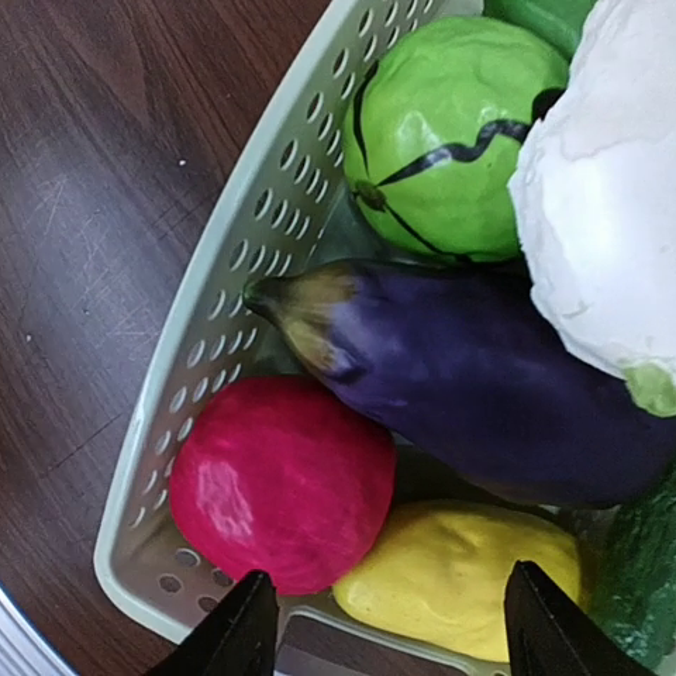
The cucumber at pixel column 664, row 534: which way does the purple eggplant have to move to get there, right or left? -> Right.
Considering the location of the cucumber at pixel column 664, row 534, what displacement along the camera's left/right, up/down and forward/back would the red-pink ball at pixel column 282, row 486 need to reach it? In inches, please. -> Right 4.9 in, down 1.0 in and forward 0.3 in.
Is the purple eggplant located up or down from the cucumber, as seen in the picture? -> Up.
